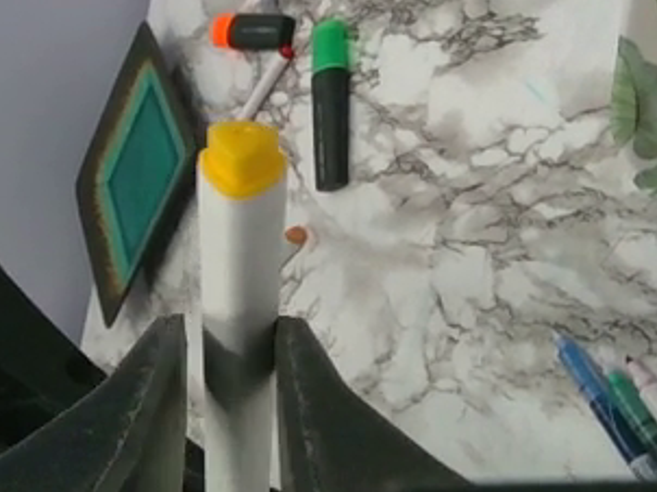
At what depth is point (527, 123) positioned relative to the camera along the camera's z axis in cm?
39.8

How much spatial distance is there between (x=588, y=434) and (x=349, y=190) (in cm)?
21.4

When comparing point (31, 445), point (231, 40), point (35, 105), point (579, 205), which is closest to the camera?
point (31, 445)

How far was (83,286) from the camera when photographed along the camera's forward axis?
35.47 inches

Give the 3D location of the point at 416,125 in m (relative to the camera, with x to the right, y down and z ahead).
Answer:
(0.047, -0.065, 0.465)

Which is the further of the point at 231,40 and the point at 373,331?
the point at 231,40

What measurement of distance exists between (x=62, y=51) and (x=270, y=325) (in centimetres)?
78.5

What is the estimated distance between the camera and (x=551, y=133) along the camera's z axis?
1.260 ft

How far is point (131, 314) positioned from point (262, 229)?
2.210 feet

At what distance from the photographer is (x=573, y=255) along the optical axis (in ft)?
1.200

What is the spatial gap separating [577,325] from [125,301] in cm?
51.8

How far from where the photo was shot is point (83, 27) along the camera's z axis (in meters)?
0.854

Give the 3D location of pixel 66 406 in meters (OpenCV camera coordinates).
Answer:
(-0.060, 0.036, 0.192)

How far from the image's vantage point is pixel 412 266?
451 mm

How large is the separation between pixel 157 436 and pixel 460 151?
354 mm

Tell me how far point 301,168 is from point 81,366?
36.8 centimetres

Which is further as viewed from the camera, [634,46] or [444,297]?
[444,297]

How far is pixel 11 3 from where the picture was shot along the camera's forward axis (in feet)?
2.668

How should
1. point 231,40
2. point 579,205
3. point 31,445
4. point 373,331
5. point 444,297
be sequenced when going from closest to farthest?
point 31,445 < point 579,205 < point 444,297 < point 373,331 < point 231,40

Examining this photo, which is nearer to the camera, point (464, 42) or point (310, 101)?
point (464, 42)

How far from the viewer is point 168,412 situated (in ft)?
0.351

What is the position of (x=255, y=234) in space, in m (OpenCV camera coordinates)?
(-0.011, -0.002, 0.125)

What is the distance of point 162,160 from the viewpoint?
736 millimetres
